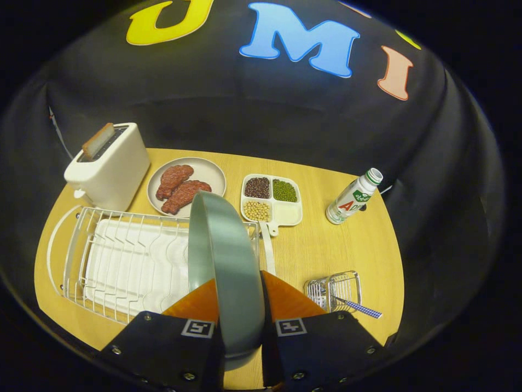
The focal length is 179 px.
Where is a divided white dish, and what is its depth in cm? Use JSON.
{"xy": [271, 200], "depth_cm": 44.1}
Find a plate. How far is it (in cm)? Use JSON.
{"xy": [226, 262], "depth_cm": 8.9}
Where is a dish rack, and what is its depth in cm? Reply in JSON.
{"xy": [121, 262], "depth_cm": 28.5}
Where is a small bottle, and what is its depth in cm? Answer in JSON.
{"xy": [353, 197], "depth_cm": 35.1}
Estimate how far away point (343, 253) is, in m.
0.394
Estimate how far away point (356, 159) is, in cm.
64.3
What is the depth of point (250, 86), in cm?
41.0
